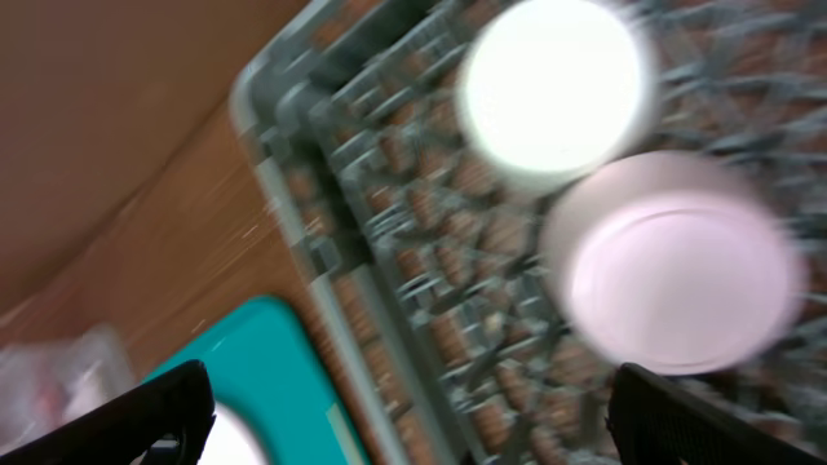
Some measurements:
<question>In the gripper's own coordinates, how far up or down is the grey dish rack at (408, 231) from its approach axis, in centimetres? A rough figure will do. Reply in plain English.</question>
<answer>The up/down move of the end effector in its own frame that lines it up with the grey dish rack at (408, 231) is 8 centimetres down.</answer>
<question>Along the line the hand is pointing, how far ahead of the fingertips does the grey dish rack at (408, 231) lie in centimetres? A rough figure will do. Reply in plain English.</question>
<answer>The forward offset of the grey dish rack at (408, 231) from the gripper's fingertips along the tool axis is 25 centimetres.</answer>
